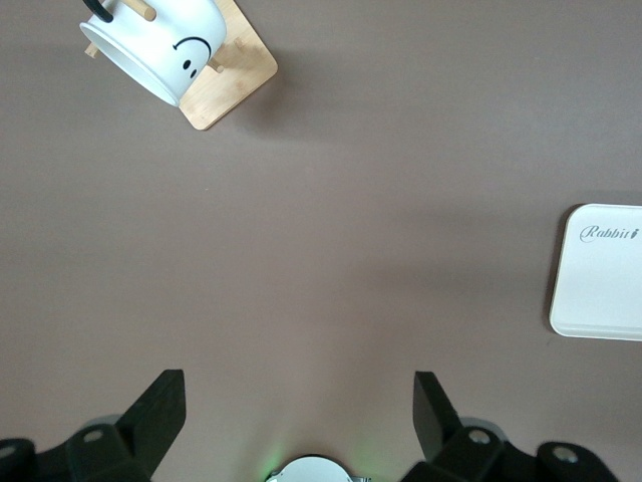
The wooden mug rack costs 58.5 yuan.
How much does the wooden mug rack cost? 58.5 yuan
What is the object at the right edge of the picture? A white rectangular box or tray with rounded corners
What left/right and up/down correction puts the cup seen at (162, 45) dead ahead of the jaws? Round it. Move 12cm left and 21cm up to align with the cup seen at (162, 45).
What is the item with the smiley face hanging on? It is hanging on a wooden rack with pegs.
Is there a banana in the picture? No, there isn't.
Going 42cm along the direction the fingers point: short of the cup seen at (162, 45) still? No.
